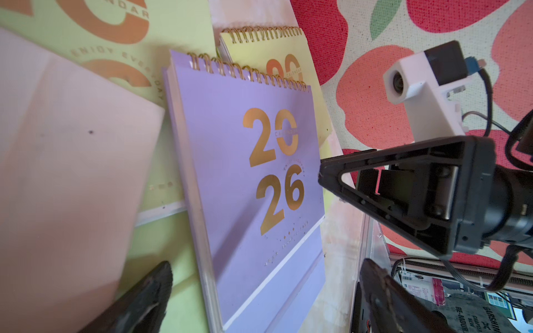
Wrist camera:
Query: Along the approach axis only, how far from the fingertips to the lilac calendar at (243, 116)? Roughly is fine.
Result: Roughly 6 cm ahead of the tips.
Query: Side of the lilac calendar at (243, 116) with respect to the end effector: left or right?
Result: Left for the lilac calendar at (243, 116).
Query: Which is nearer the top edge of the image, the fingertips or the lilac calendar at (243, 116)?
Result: The lilac calendar at (243, 116) is nearer the top of the image than the fingertips.
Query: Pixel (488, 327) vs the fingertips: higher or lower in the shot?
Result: Pixel (488, 327) is lower in the shot.
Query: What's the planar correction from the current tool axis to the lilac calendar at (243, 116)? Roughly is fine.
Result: Shift 1 cm to the left and 6 cm up.
